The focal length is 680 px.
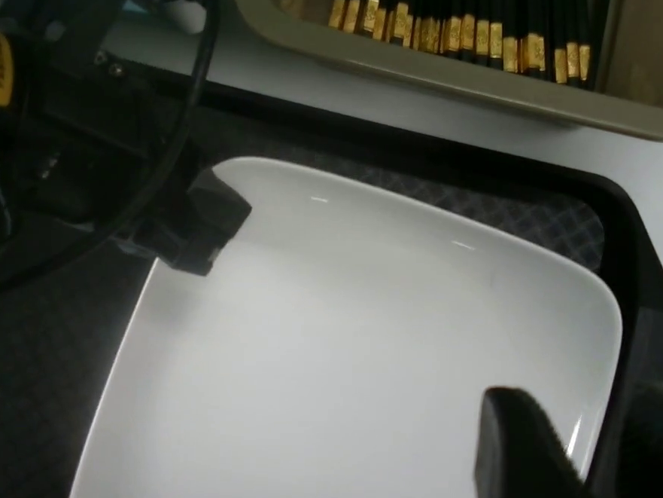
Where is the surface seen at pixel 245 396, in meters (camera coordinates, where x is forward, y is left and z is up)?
(0.355, 0.045, -0.077)

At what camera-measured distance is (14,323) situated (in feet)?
1.190

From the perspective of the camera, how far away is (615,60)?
37.8 cm

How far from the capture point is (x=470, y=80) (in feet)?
0.974

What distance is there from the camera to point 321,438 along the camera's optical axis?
352mm

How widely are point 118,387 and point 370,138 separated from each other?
0.616 ft

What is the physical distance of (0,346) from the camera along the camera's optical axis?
0.361 meters

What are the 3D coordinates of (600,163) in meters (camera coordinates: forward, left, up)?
(0.382, -0.150, 0.048)

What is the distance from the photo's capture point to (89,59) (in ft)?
0.823

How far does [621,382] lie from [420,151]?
0.157 meters

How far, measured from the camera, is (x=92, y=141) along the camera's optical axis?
0.246 m

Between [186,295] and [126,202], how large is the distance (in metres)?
0.108

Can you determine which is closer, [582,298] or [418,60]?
[418,60]

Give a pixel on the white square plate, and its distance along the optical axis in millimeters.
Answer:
(347, 352), 358 millimeters

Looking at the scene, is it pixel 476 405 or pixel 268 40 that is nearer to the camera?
pixel 268 40

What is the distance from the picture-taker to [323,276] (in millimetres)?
364

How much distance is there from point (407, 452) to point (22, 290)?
8.67 inches
